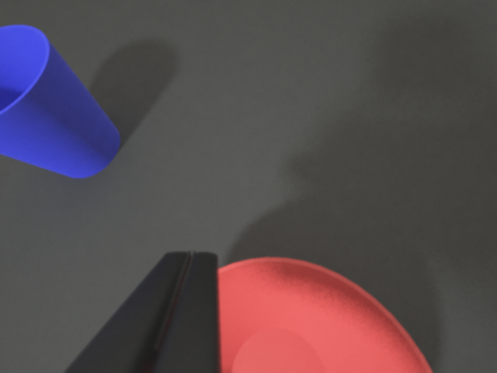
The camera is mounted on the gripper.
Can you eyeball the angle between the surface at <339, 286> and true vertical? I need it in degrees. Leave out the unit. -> 17
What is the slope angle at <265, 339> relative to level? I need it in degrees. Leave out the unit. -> 0
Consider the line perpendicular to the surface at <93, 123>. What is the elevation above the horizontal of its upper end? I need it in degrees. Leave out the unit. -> 8
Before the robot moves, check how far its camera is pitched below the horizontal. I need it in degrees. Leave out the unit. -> 67
